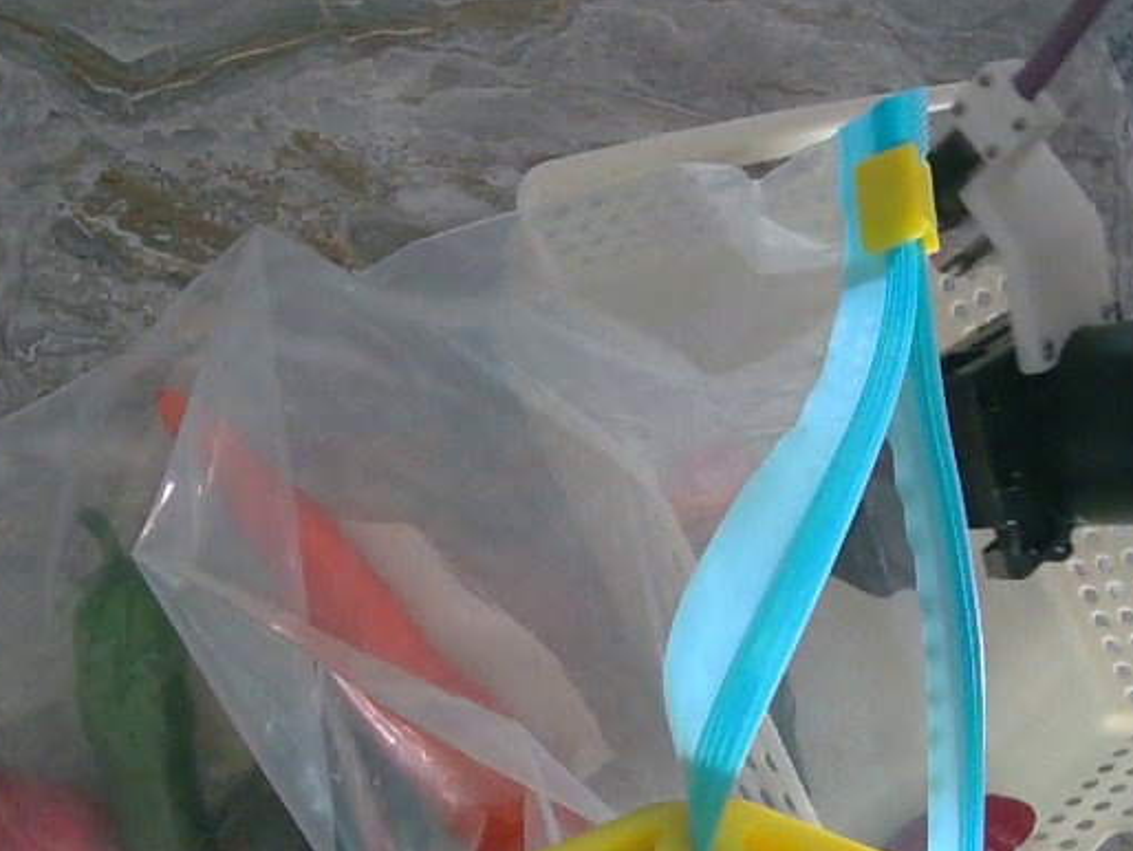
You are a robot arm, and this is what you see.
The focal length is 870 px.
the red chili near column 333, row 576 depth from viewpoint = 28.3 cm.
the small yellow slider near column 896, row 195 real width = 1.1 cm.
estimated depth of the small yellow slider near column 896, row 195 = 12.4 cm.
